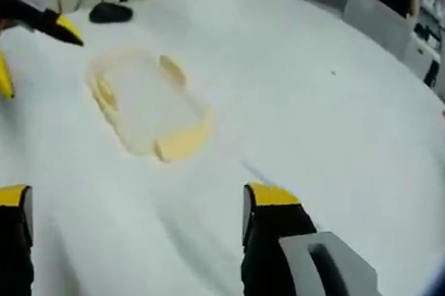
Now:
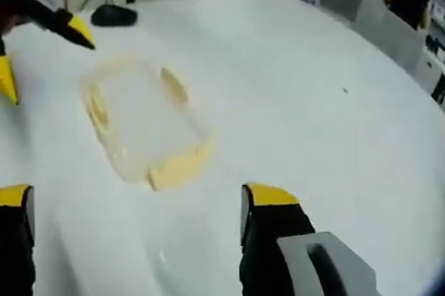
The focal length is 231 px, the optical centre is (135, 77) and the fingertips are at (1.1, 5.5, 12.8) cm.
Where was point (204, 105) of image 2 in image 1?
[203, 88]
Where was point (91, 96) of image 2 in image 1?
[97, 81]
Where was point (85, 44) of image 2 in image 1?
[75, 41]
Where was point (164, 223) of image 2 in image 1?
[175, 190]
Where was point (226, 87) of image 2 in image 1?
[222, 72]
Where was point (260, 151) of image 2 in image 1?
[257, 130]
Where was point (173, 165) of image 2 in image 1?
[179, 139]
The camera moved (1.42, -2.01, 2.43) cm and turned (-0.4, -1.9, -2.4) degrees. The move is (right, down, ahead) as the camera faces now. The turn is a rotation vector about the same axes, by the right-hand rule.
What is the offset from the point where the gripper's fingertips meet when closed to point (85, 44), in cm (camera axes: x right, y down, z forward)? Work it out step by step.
In image 1: (75, 41)
Lens distortion: small
Without the rotation = (75, 41) rotated by (0.4, 1.9, 2.4) degrees = (85, 37)
Disparity in y = 37 - 44 = -7 px, too small to triangulate
Depth by eye ~ 27.9 cm
Right of the camera ~ -6.2 cm
Down from the camera ~ -4.2 cm
From the fingertips = (right, down, depth) - fingertips = (-6.2, -4.2, 27.9) - (1.1, 5.5, 12.8) = (-7.3, -9.7, 15.1) cm
If I closed now, would that point be between the fingertips? no
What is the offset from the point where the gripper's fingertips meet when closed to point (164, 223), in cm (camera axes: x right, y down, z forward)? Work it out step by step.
In image 1: (175, 190)
Lens distortion: too large to triangulate
Depth by eye ~ 16.9 cm
Right of the camera ~ 2.5 cm
Down from the camera ~ 12.6 cm
From the fingertips = (right, down, depth) - fingertips = (2.5, 12.6, 16.9) - (1.1, 5.5, 12.8) = (1.4, 7.1, 4.1) cm
If I closed now, would that point be between the fingertips? no
